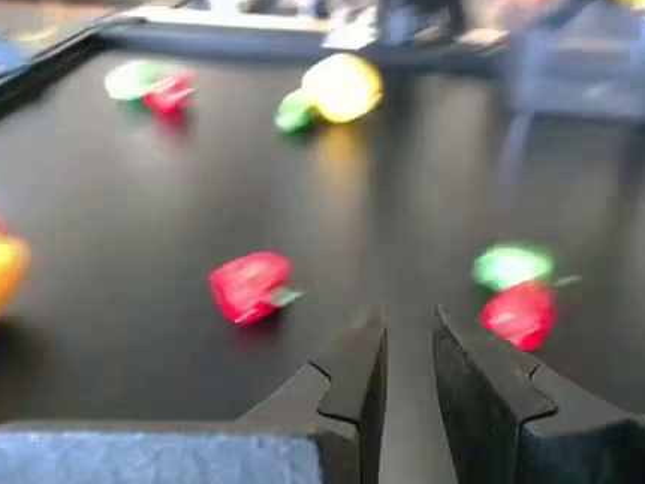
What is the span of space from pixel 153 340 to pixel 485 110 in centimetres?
38.9

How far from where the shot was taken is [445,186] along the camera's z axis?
361 mm

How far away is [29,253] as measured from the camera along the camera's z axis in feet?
0.971

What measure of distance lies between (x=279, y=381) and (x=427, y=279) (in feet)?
0.344

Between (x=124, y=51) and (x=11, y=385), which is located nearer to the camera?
(x=11, y=385)

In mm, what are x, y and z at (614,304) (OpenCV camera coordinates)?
(166, 36, 260)

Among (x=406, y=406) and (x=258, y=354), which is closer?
(x=406, y=406)

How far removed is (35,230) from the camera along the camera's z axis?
1.033ft

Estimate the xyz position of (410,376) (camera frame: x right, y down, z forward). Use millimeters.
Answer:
(42, 63, 224)

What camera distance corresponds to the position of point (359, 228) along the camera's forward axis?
1.041ft

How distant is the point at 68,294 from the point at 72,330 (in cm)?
2.8

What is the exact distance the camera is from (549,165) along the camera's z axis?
0.390 m

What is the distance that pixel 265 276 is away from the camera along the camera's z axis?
9.75 inches

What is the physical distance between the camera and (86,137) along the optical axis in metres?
0.418

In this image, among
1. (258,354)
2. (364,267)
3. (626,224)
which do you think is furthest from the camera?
(626,224)

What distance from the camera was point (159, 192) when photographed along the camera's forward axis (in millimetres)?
349

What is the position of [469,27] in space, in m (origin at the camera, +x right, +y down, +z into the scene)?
(0.182, -0.265, 0.584)

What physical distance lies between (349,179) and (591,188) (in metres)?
0.191

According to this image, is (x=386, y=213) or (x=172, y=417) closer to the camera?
(x=172, y=417)

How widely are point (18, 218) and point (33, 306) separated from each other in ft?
0.297

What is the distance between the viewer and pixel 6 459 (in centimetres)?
3.6

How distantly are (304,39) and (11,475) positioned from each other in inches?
24.50

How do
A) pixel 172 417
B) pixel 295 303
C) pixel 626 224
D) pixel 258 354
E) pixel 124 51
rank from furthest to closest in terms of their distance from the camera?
pixel 124 51 > pixel 626 224 > pixel 295 303 > pixel 258 354 > pixel 172 417
